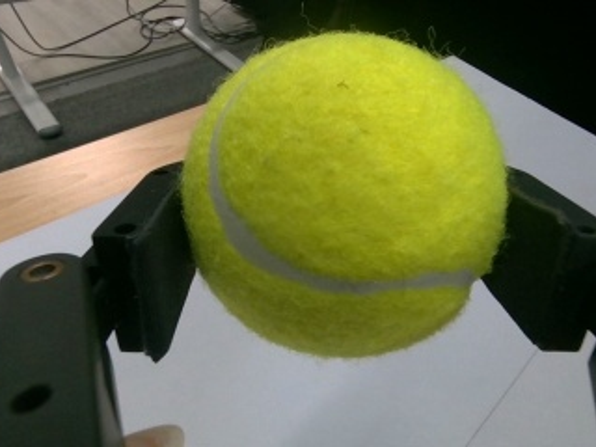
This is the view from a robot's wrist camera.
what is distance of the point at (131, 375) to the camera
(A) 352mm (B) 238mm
B
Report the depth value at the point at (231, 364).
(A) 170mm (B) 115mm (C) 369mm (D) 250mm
D
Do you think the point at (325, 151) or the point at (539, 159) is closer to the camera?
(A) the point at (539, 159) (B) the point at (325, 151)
B
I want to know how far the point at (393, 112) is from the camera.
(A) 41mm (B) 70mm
B
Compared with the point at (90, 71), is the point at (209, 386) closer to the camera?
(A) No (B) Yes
B
